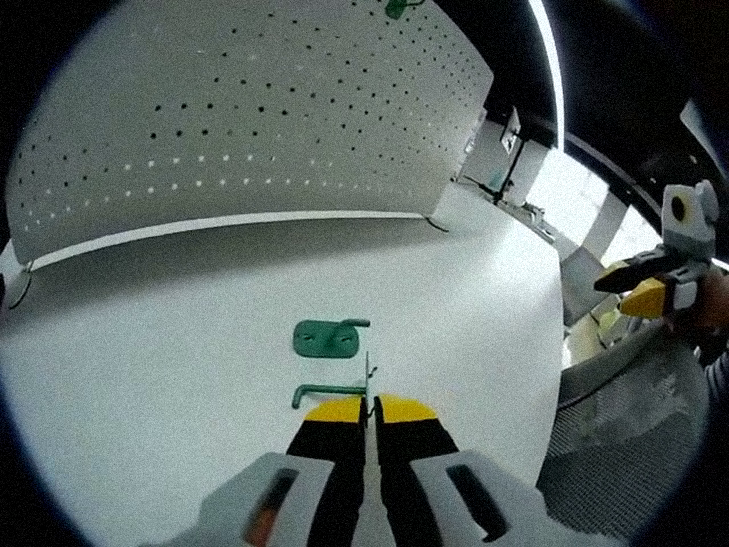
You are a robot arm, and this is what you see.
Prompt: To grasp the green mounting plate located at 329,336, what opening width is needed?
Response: 0.025 meters.

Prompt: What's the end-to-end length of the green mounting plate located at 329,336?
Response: 0.044 meters.

